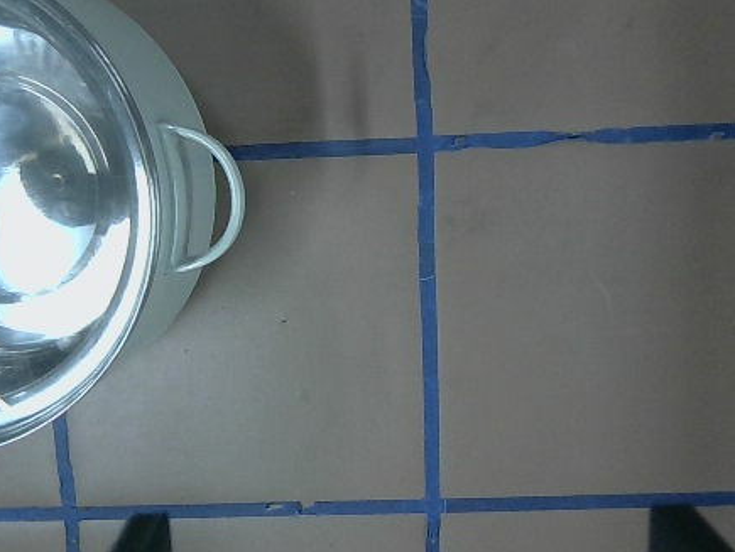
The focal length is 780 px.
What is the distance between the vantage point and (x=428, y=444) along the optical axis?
1.688 ft

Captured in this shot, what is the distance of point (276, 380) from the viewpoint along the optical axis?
50.8 cm

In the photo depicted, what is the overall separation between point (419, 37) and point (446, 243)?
12.7cm

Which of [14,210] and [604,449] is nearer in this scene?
[14,210]

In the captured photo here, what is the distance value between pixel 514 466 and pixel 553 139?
212 millimetres

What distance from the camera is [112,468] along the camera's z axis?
1.711 ft

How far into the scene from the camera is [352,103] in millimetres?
473

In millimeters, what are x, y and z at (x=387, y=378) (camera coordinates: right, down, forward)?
(13, 66, 506)

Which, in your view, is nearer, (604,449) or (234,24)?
(234,24)

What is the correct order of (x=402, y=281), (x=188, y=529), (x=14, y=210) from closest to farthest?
(x=14, y=210), (x=402, y=281), (x=188, y=529)

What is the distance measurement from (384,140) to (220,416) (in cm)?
20.8

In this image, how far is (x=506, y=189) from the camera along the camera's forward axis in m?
0.481

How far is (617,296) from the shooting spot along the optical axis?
493 millimetres

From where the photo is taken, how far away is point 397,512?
1.720 feet

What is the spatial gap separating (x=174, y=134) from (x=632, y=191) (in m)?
0.278

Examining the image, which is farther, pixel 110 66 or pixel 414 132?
pixel 414 132

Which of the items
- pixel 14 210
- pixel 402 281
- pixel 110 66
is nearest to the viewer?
pixel 110 66

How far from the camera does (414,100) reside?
472 millimetres

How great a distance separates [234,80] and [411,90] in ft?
0.356

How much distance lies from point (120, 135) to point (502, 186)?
23.5 cm

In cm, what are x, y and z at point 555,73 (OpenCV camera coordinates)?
(11.3, -12.2, 46.7)

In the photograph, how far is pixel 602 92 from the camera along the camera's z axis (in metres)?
0.469

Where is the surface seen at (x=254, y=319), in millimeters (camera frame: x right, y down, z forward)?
(-72, 28, 500)
